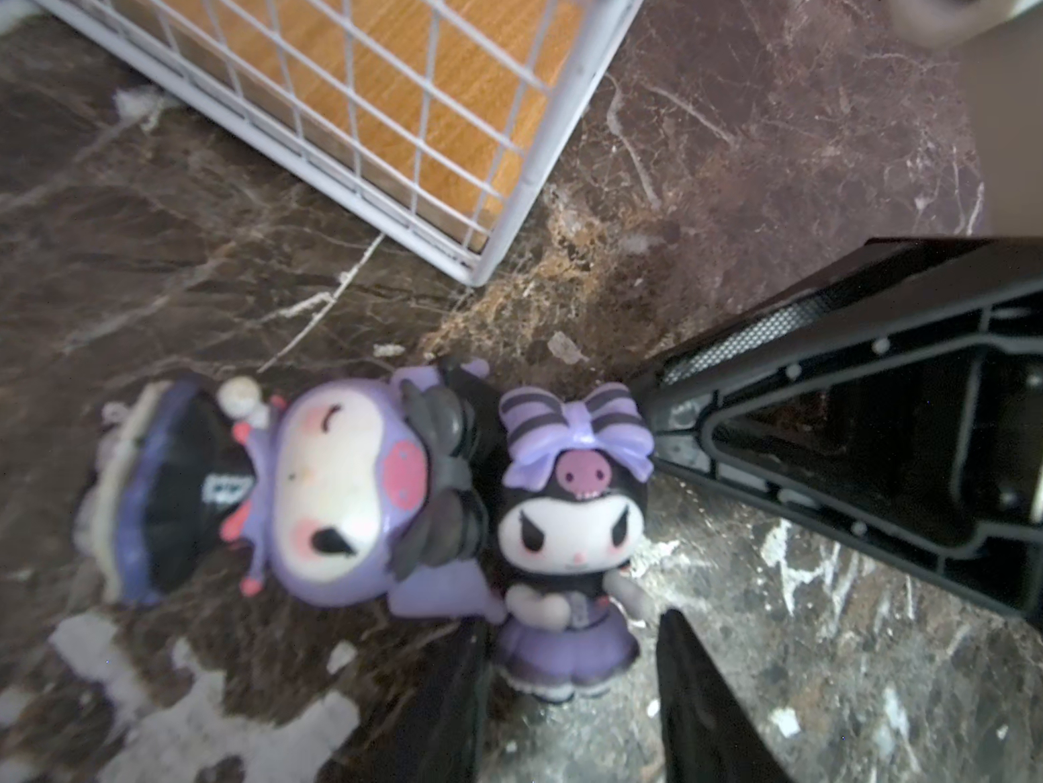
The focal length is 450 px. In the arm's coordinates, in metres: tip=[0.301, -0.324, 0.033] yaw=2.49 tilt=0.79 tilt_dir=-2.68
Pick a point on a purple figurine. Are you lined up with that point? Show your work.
Purple figurine: at (573, 490)
Spot straight below the gripper: (576, 633)
Offset right in the image ≈ -0.006 m
Offset up in the image ≈ 0.028 m
Image right, in the arm's axes = (cos(yaw), sin(yaw)) = (cos(2.49), sin(2.49)) = (-0.795, 0.606)
Image up, in the arm's axes = (-sin(yaw), cos(yaw)) = (-0.606, -0.795)
Move = offset right × image right + offset up × image up = -0.006 × (-0.795, 0.606) + 0.028 × (-0.606, -0.795) = (-0.012, -0.026) m
New position = tip + move = (0.301, -0.324) + (-0.012, -0.026) = (0.289, -0.350) m
Distance to move = √((-0.012)² + (-0.026)²) = 0.029 m
Lined up (within 0.02 m)? 0.029 ≥ 0.02, so no
